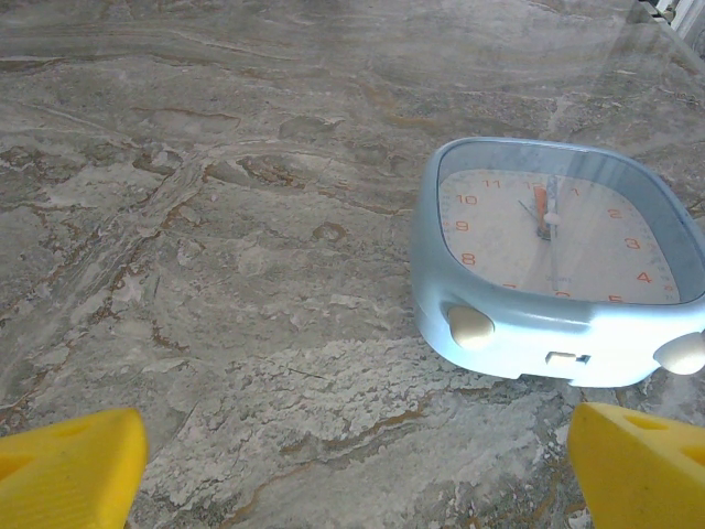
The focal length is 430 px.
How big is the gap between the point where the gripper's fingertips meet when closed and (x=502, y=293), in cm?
5.5

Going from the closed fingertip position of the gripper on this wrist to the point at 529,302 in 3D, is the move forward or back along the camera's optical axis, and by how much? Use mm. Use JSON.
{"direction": "forward", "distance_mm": 24}

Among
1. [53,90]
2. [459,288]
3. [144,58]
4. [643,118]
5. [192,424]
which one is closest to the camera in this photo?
[459,288]

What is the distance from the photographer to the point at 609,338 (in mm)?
119

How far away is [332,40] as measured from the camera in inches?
11.82

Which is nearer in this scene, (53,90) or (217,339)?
(217,339)

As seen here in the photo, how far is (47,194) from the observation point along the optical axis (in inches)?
8.33

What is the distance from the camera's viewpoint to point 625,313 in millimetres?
116

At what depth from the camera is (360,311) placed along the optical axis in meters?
0.171

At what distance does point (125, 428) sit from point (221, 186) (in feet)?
0.484

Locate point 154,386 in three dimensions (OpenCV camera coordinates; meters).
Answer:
(-0.072, 0.044, 0.154)

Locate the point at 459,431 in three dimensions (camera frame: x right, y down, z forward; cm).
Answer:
(3.6, 5.6, 14.4)

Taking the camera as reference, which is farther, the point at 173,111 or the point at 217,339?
the point at 173,111

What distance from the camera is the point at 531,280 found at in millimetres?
133

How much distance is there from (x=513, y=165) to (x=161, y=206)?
16.0cm

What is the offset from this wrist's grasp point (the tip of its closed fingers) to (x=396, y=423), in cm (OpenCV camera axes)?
(1.3, 1.8, 5.2)

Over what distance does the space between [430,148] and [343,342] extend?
12.2cm

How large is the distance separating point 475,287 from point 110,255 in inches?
6.20

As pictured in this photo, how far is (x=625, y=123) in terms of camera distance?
0.241 meters

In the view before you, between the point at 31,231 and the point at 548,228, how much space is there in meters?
0.222

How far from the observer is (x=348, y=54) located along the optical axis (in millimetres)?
288

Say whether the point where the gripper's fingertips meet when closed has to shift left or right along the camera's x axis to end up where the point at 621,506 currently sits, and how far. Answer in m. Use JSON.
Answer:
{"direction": "right", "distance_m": 0.048}

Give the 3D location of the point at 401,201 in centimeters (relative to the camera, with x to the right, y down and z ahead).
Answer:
(2.3, -3.1, 20.7)

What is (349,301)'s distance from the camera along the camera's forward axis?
174mm

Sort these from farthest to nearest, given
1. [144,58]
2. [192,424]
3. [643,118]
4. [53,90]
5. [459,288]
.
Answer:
[144,58] → [53,90] → [643,118] → [192,424] → [459,288]

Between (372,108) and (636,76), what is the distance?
17.2 centimetres
